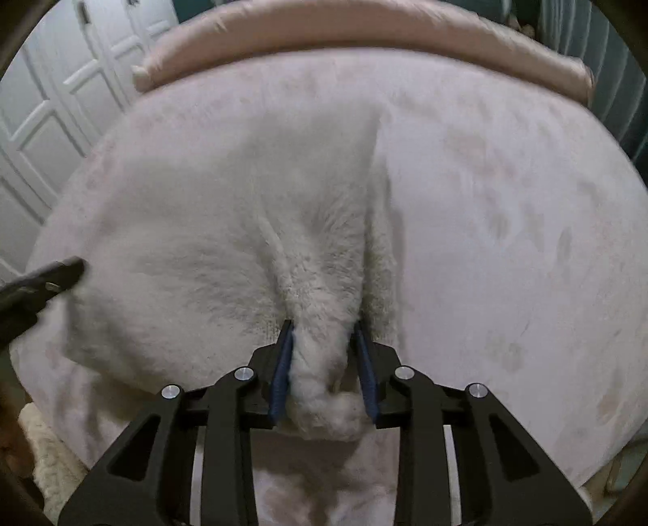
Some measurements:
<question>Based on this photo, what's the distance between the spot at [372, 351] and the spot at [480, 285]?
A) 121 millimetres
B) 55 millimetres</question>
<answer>A) 121 millimetres</answer>
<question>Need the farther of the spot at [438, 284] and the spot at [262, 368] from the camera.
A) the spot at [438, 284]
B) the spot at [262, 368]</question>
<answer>A) the spot at [438, 284]</answer>
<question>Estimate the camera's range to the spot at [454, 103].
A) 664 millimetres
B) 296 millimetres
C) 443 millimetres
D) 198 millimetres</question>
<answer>B) 296 millimetres</answer>
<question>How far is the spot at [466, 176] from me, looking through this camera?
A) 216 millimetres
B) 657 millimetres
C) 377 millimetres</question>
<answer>A) 216 millimetres</answer>
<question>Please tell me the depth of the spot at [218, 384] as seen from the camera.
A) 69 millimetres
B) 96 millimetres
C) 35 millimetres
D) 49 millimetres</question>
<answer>A) 69 millimetres</answer>
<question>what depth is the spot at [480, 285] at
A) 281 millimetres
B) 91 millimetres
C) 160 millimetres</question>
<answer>C) 160 millimetres</answer>
